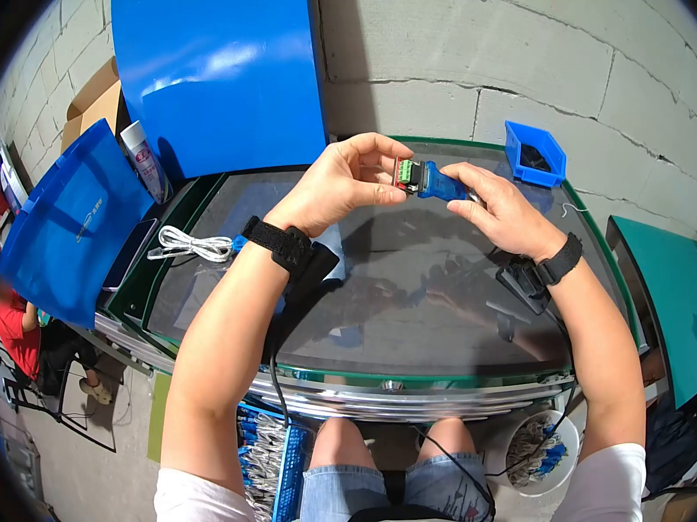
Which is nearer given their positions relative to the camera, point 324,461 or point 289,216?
point 289,216

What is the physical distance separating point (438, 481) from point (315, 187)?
571 mm

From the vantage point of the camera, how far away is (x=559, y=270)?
0.637ft

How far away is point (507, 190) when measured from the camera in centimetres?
21.6

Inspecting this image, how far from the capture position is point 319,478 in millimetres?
412

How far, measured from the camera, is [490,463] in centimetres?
60.8

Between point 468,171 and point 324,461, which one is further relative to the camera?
point 324,461

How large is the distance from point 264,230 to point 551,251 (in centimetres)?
26.3

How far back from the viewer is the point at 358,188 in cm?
22.4

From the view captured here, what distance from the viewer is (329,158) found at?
8.83 inches

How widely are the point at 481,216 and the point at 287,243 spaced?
7.33 inches

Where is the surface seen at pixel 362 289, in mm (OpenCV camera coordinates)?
(16, 32, 294)

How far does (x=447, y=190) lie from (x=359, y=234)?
141 millimetres

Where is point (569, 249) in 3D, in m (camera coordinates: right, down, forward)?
(0.206, -0.012, 0.187)

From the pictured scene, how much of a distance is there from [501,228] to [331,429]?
1.746ft

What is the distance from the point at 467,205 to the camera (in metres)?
0.250

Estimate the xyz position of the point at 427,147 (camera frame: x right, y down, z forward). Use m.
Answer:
(0.157, -0.231, 0.493)

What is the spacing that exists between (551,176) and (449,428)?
0.555 meters

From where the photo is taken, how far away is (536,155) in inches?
16.17

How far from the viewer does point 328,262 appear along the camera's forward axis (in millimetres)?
284
